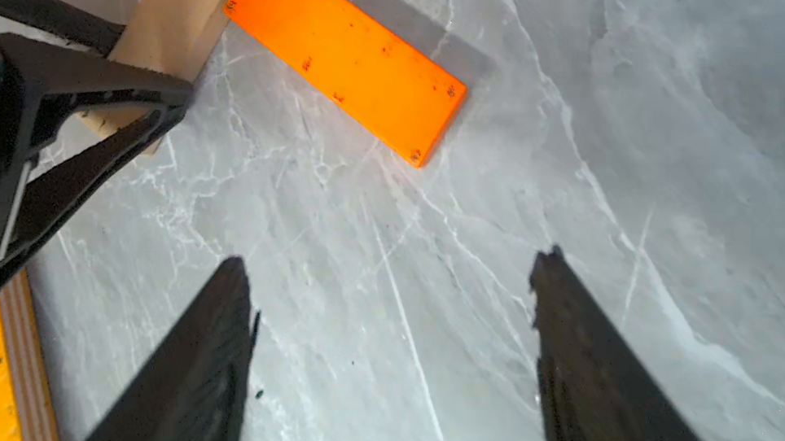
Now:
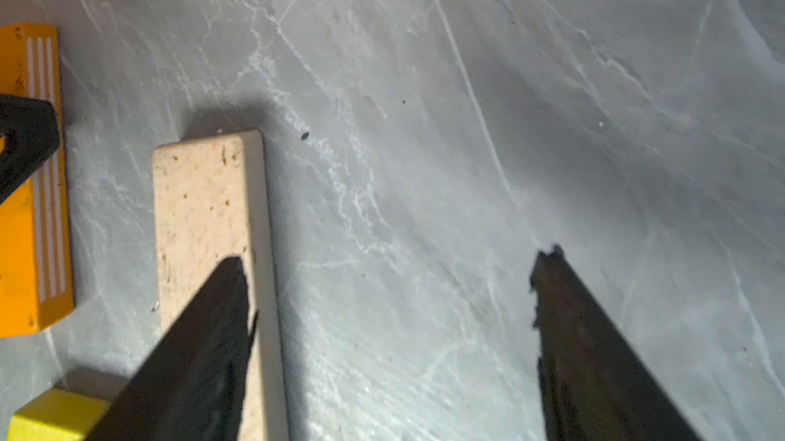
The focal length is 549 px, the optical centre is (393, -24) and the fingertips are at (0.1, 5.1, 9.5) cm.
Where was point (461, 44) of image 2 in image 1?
[407, 305]
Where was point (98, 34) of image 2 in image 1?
[73, 273]
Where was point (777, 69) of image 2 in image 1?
[698, 350]
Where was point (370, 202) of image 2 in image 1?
out of view
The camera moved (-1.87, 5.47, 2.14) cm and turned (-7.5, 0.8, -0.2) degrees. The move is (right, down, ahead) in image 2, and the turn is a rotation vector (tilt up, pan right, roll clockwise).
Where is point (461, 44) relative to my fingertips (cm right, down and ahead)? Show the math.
Same point in image 1: (407, 305)
Lens distortion: small, but non-square pixels can throw off triangulation
Depth by eye ≈ 16.3 cm
Right of the camera = (x − centre x) × depth / focal length = (461 − 393) × 16.3 / 549 = 2.0 cm
Down from the camera = (y − centre y) × depth / focal length = (44 − (-24)) × 16.3 / 549 = 2.0 cm
From the fingertips = (right, down, depth) − fingertips = (2.0, 2.0, 16.3) − (0.1, 5.1, 9.5) = (1.9, -3.1, 6.8) cm
If I closed now, would that point be between the fingertips? no
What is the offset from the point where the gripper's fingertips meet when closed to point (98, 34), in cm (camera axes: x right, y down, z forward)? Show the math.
Same point in image 1: (73, 273)
Lens distortion: small, but non-square pixels can throw off triangulation
Depth by eye ≈ 18.6 cm
Right of the camera = (x − centre x) × depth / focal length = (98 − 393) × 18.6 / 549 = -10.0 cm
Down from the camera = (y − centre y) × depth / focal length = (34 − (-24)) × 18.6 / 549 = 2.0 cm
From the fingertips = (right, down, depth) − fingertips = (-10.0, 2.0, 18.6) − (0.1, 5.1, 9.5) = (-10.1, -3.1, 9.1) cm
If I closed now, would that point be between the fingertips? no
